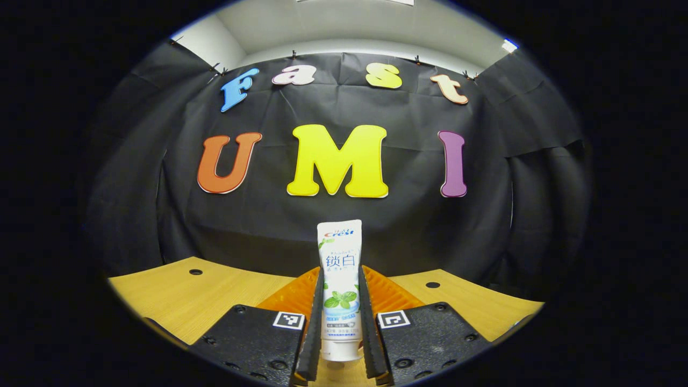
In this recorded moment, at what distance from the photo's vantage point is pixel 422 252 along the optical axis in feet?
1.91

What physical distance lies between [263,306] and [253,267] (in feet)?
1.81

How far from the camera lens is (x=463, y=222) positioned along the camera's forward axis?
564 mm

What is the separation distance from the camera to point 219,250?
489 millimetres

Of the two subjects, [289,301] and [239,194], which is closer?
[289,301]

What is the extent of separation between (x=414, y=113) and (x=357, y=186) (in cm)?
45.5

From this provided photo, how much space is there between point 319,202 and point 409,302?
19.29 inches

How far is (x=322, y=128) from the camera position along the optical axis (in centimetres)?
57.0

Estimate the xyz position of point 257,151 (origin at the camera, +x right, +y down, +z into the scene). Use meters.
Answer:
(-0.308, -0.188, 0.548)

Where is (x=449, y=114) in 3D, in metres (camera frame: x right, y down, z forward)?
(0.508, -0.447, 0.612)

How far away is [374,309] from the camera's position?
7.1 cm

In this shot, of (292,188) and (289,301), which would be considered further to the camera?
(292,188)

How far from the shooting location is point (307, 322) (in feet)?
0.20

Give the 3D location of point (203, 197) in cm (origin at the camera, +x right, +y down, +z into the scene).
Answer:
(-52.9, 0.0, 49.8)

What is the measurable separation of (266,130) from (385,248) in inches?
25.80

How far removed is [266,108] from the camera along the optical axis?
57.2 centimetres

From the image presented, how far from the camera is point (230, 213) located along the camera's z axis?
508mm

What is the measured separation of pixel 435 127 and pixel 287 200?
2.203 feet

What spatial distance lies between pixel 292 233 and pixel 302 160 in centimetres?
27.2

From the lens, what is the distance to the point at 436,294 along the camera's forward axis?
0.38m
